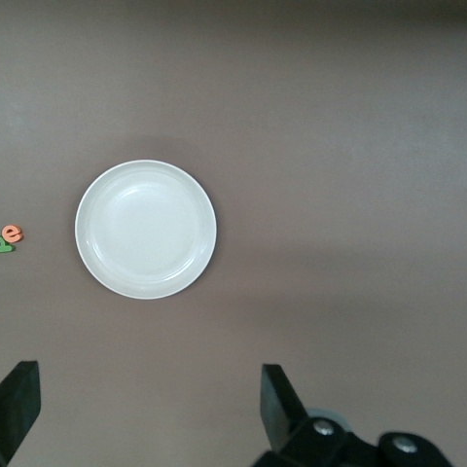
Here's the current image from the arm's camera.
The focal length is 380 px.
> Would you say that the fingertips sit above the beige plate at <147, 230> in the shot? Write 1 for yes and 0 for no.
0.
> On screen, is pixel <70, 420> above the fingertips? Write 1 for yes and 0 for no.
0.
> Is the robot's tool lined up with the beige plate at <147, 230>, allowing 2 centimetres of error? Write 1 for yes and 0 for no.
0
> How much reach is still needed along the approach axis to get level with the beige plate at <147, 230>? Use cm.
It's 39.2 centimetres.
